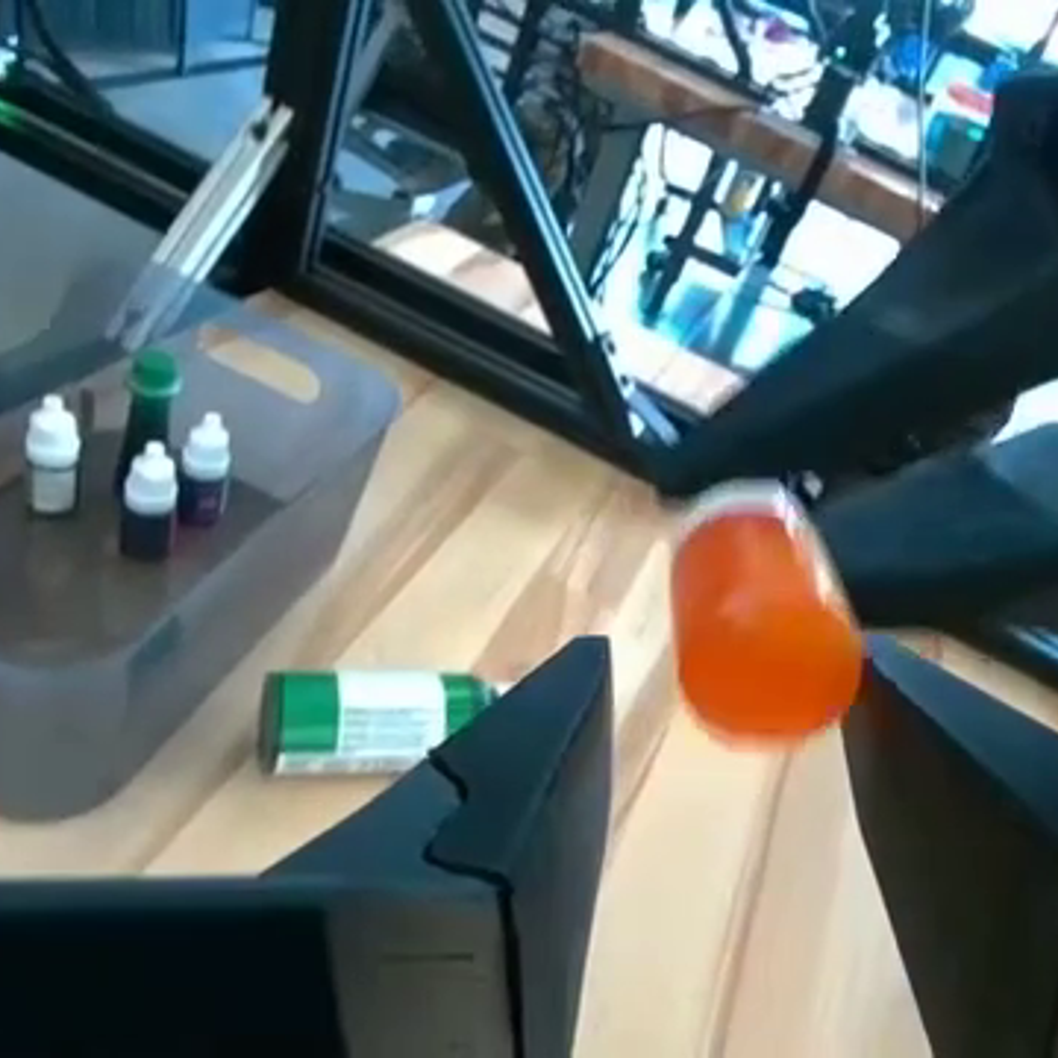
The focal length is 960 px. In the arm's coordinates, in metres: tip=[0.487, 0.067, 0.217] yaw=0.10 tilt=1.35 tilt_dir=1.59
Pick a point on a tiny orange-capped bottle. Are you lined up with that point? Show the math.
Tiny orange-capped bottle: at (768, 642)
Going straight down, the gripper lands at: (747, 681)
Gap right in the picture ≈ -0.004 m
Gap up in the picture ≈ -0.011 m, ignoring height (the point only appears above the landing spot because of the viewpoint)
Picture right, in the arm's axes = (cos(yaw), sin(yaw)) = (cos(0.10), sin(0.10)) = (0.995, 0.100)
Picture up, in the arm's axes = (-sin(yaw), cos(yaw)) = (-0.100, 0.995)
Move = gap right · picture right + gap up · picture up = -0.004 · (0.995, 0.100) + (-0.011) · (-0.100, 0.995) = (-0.003, -0.011) m
Target = tip + move = (0.487, 0.067) + (-0.003, -0.011) = (0.484, 0.056) m
Distance to move = √((-0.003)² + (-0.011)²) = 0.011 m
Lined up (within 0.02 m)? 0.011 < 0.02, so yes
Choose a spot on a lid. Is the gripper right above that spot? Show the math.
Lid: at (154, 380)
Going straight down, the gripper lands at: (747, 681)
Gap right in the picture ≈ -0.167 m
Gap up in the picture ≈ 0.264 m
Picture right, in the arm's axes = (cos(yaw), sin(yaw)) = (cos(0.10), sin(0.10)) = (0.995, 0.100)
Picture up, in the arm's axes = (-sin(yaw), cos(yaw)) = (-0.100, 0.995)
Move = gap right · picture right + gap up · picture up = -0.167 · (0.995, 0.100) + 0.264 · (-0.100, 0.995) = (-0.193, 0.246) m
Target = tip + move = (0.487, 0.067) + (-0.193, 0.246) = (0.294, 0.313) m
Distance to move = √((-0.193)² + 0.246²) = 0.313 m
Lined up (within 0.02 m)? 0.313 ≥ 0.02, so no
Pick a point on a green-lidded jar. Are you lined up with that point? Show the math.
Green-lidded jar: at (351, 721)
Going straight down, the gripper lands at: (747, 681)
Gap right in the picture ≈ -0.053 m
Gap up in the picture ≈ 0.149 m, ignoring height (the point only appears below the landing spot because of the viewpoint)
Picture right, in the arm's axes = (cos(yaw), sin(yaw)) = (cos(0.10), sin(0.10)) = (0.995, 0.100)
Picture up, in the arm's axes = (-sin(yaw), cos(yaw)) = (-0.100, 0.995)
Move = gap right · picture right + gap up · picture up = -0.053 · (0.995, 0.100) + 0.149 · (-0.100, 0.995) = (-0.068, 0.143) m
Target = tip + move = (0.487, 0.067) + (-0.068, 0.143) = (0.419, 0.210) m
Distance to move = √((-0.068)² + 0.143²) = 0.158 m
Lined up (within 0.02 m)? 0.158 ≥ 0.02, so no
